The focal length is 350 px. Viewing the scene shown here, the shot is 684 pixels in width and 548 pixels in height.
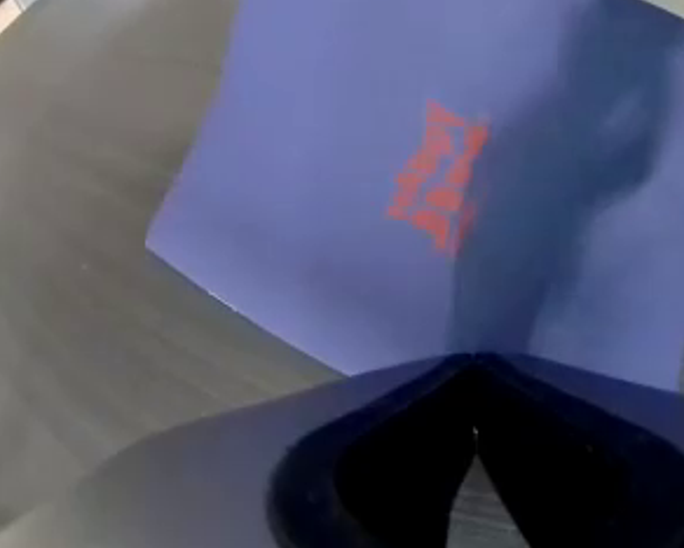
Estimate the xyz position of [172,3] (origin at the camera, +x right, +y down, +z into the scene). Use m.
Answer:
(-0.167, -0.215, 0.256)

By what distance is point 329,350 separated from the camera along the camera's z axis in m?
0.133

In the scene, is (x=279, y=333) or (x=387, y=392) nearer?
(x=387, y=392)

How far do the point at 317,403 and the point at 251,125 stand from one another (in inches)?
4.27

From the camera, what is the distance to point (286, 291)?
138 mm

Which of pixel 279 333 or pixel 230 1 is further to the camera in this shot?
pixel 230 1

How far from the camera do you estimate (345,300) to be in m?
0.129

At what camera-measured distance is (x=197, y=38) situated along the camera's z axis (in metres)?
0.223

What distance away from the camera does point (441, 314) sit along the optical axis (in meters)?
0.117

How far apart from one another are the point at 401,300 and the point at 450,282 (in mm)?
18

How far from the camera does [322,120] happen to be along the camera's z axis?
0.124 metres

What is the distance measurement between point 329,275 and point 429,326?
0.040 metres

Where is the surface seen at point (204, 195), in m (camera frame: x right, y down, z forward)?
(-0.060, -0.031, 0.157)

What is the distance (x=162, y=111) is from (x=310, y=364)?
0.172 metres

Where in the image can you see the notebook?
[436, 172]

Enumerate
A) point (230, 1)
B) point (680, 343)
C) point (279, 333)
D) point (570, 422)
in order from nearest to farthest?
1. point (570, 422)
2. point (680, 343)
3. point (279, 333)
4. point (230, 1)

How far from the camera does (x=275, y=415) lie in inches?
3.23

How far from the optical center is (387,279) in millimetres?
123
